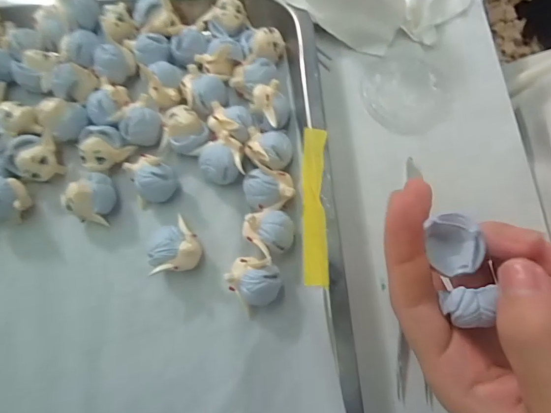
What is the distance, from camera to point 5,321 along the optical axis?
0.204 meters

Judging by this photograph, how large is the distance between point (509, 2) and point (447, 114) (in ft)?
1.160

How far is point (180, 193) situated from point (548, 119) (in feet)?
0.759

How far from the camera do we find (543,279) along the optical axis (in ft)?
0.396

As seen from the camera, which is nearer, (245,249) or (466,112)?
(245,249)

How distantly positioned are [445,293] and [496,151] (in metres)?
0.138

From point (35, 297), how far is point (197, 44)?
0.179 meters

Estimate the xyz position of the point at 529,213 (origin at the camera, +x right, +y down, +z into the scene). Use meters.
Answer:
(0.148, 0.004, 0.217)

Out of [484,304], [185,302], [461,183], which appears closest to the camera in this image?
[484,304]

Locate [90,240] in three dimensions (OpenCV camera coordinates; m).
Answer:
(-0.109, 0.020, 0.220)

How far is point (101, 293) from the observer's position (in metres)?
0.210

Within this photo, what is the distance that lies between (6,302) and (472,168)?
285 mm

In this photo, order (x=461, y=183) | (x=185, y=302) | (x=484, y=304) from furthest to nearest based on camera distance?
1. (x=461, y=183)
2. (x=185, y=302)
3. (x=484, y=304)

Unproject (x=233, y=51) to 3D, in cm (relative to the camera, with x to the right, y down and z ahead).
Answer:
(-2.6, -9.7, 23.2)

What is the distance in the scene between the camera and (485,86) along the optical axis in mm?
257

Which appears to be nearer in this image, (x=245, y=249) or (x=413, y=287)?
(x=413, y=287)

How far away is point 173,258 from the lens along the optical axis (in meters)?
0.196

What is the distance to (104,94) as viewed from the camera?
0.728ft

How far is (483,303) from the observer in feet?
0.426

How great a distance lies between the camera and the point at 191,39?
9.37 inches

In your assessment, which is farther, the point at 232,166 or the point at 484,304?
the point at 232,166

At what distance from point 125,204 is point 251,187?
79 millimetres

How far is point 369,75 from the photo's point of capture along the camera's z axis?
256 mm
